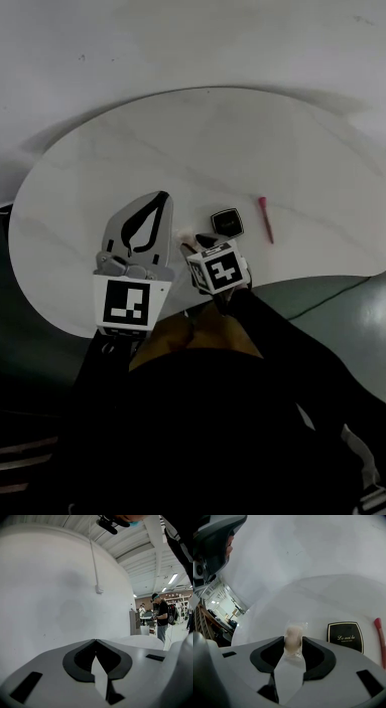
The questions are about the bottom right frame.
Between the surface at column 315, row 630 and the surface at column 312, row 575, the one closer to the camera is the surface at column 315, row 630.
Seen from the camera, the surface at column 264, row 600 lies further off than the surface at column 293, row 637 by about 0.329m.
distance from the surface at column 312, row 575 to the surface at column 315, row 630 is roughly 0.369m
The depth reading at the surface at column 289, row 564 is 0.337m.
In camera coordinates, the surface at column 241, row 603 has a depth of 2.088m.
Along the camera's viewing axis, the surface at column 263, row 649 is 0.058m out.
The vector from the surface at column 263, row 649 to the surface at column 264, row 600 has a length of 0.427m.
